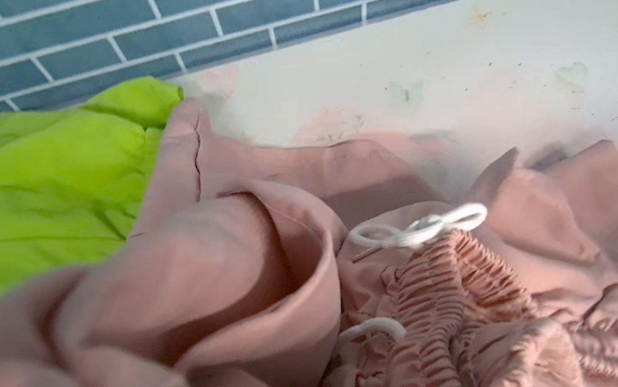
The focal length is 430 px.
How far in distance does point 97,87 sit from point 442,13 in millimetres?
453

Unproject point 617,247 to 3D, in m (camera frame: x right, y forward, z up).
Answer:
(0.291, 0.378, -0.048)

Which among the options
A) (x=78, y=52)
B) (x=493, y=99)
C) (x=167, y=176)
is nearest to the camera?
(x=167, y=176)

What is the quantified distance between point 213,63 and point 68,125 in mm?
204

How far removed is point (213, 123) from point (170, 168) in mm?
135

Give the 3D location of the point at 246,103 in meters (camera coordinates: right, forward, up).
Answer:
(-0.074, 0.547, 0.095)

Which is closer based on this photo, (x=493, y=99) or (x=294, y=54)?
(x=493, y=99)

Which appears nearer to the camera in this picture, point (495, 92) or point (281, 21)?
point (495, 92)

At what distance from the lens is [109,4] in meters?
0.53

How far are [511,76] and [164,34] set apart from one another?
0.42 m

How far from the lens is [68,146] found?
441mm

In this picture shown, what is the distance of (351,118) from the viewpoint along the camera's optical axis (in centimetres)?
51.7

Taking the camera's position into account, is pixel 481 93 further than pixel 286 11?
No

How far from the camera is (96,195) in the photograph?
17.09 inches

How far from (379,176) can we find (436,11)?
247mm

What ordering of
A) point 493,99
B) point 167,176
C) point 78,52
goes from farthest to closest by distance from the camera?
point 78,52 → point 493,99 → point 167,176

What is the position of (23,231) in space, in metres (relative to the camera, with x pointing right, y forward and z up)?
(-0.258, 0.411, -0.036)

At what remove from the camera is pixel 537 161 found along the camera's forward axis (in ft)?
1.49

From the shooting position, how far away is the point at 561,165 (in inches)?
16.24

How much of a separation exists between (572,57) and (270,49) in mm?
373

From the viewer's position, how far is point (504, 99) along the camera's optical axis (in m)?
0.50

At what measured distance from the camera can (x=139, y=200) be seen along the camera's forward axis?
42.7cm

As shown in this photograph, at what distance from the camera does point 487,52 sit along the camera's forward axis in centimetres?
53.9
